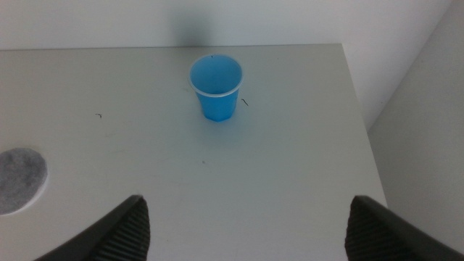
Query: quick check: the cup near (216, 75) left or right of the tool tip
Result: Left for the cup near (216, 75).
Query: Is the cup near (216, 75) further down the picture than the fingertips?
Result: No.
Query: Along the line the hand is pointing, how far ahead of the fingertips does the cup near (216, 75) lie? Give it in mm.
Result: Looks like 363 millimetres.
